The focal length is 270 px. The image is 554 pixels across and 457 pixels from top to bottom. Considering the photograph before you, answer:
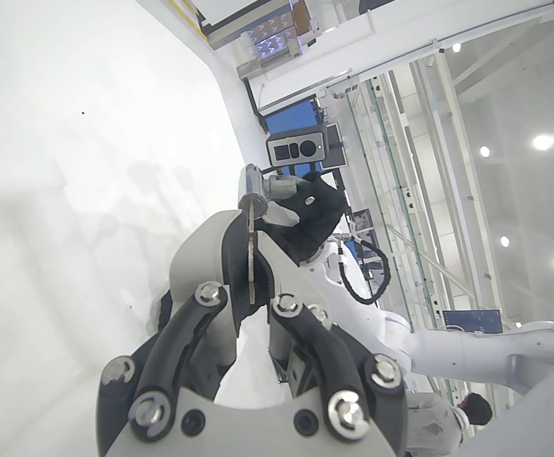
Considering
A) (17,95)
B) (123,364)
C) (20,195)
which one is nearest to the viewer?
(123,364)

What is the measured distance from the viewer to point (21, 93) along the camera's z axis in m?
0.186

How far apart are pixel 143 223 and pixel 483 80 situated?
5.653 meters

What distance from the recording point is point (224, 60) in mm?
3556

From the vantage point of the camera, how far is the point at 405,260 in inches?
217.47

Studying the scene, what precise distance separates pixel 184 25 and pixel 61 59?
10.719 feet

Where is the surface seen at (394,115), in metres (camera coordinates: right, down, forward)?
(2.123, -2.038, 5.027)

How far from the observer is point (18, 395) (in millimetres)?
124

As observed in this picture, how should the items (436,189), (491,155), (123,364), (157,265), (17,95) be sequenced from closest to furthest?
(123,364)
(17,95)
(157,265)
(491,155)
(436,189)

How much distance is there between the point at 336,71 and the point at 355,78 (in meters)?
0.325

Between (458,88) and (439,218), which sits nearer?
(458,88)

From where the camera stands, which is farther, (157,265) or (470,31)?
(470,31)

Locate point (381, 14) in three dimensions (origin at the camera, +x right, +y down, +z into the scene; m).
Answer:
(1.437, -2.934, 3.718)

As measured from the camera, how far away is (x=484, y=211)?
4.417 m

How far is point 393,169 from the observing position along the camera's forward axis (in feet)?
17.260

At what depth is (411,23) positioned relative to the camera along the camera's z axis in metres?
3.679

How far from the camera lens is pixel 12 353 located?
0.129 metres

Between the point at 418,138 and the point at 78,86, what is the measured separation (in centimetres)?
568.6

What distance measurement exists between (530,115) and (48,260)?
545.4 cm

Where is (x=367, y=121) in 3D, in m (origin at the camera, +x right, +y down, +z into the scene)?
(1.698, -1.998, 5.197)

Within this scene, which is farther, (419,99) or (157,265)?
(419,99)

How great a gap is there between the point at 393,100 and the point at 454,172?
162.6cm

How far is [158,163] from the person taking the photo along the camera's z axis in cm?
35.1
